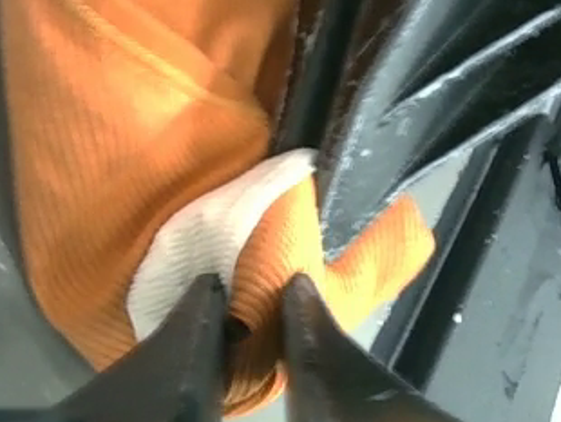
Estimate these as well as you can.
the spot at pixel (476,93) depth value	16.8 centimetres
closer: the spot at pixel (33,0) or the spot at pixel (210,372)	the spot at pixel (210,372)
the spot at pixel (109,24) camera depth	12.5 centimetres
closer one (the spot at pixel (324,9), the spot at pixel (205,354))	the spot at pixel (205,354)
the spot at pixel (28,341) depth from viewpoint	14.1 centimetres
